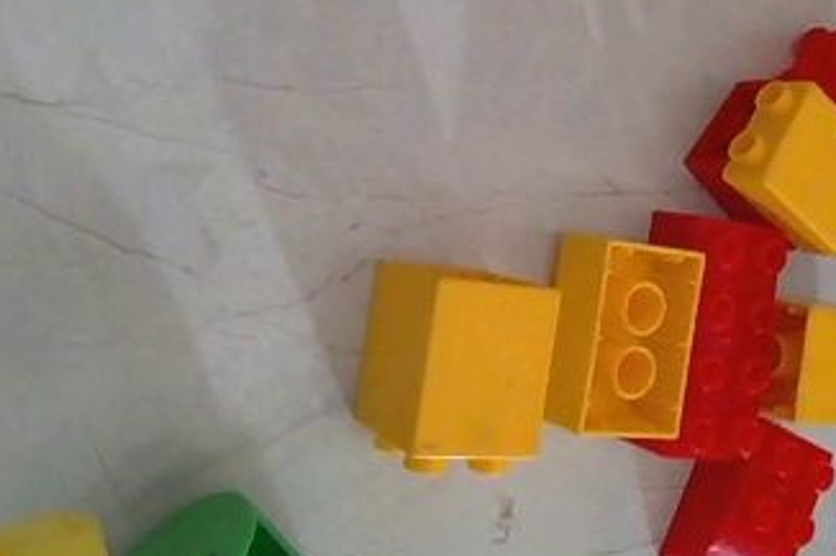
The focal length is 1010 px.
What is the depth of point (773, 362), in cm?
27.2
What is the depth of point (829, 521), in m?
0.319
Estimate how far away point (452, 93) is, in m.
0.244
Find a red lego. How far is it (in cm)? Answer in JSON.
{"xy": [744, 521], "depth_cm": 27.3}
